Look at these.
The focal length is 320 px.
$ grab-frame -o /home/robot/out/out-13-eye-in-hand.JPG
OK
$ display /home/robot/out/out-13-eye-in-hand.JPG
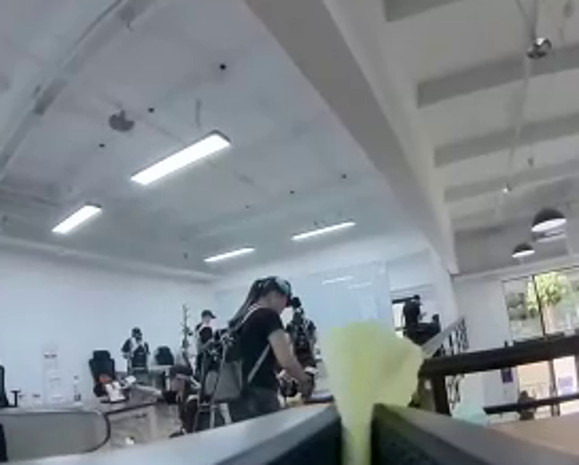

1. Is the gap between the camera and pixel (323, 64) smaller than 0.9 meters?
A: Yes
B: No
B
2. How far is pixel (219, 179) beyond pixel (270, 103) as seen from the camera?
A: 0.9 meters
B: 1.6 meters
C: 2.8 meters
B
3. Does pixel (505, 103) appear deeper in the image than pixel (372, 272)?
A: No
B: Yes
A
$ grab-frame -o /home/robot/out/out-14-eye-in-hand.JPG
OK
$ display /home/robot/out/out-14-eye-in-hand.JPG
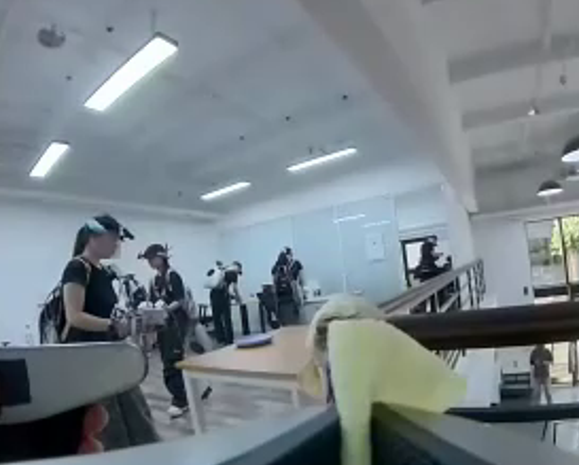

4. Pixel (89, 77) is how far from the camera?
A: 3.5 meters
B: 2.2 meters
A
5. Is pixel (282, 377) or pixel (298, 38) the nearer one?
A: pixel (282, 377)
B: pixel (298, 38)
A
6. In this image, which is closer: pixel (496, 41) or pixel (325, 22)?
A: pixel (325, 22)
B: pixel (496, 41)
A
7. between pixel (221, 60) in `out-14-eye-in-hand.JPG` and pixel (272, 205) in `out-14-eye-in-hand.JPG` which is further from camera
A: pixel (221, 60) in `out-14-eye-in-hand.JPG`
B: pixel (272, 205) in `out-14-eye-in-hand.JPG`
B
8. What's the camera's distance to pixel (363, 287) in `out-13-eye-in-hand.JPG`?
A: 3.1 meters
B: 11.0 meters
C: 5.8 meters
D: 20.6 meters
C
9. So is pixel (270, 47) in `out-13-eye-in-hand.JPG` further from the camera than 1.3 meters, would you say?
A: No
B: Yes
B
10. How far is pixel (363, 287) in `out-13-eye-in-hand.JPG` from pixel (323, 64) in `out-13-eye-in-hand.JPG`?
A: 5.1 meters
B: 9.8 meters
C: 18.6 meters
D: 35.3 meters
A
